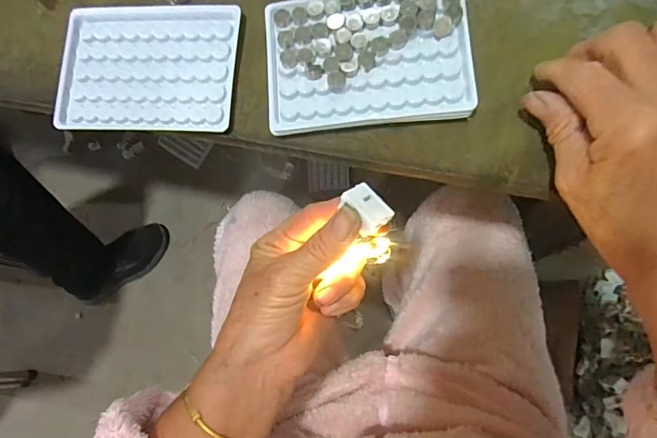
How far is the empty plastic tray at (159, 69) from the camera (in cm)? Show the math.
Edges: (60, 69), (235, 69)
Actual span ≈ 12.7 cm
Span in the image = 235 - 60 = 175 px
Focal length ≈ 440 px
Depth = focal length · actual span / span in the image = 440 · 12.7 / 175 = 31.9 cm
